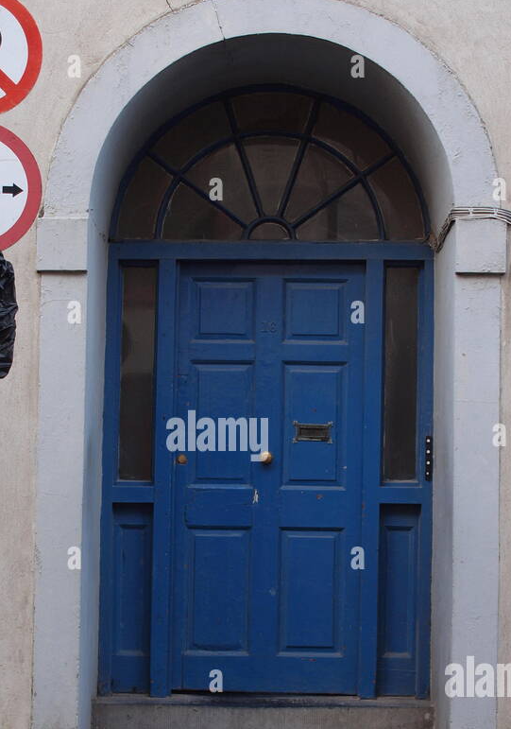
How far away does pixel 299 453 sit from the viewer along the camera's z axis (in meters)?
6.67

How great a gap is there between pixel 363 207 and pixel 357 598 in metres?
2.24

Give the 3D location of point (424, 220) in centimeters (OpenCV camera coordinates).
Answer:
(97, -82, 689)

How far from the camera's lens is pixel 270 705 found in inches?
251

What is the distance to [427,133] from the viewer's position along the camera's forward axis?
6.35 m

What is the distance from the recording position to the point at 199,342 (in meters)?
6.74

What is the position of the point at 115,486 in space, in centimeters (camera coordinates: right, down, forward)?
(-79, 69, 663)

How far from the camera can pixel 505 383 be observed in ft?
19.9

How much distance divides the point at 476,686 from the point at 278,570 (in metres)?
1.33

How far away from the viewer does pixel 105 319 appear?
6.69 m

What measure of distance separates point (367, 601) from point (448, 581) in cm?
66

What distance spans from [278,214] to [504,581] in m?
2.45

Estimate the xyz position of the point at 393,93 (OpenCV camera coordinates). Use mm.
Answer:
(726, -1423, 6412)

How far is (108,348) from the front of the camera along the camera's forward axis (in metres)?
6.70

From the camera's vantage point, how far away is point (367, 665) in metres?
6.48

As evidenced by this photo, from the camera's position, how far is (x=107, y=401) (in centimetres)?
668

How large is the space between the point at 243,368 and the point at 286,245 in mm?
735

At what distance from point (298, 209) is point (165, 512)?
6.25 ft
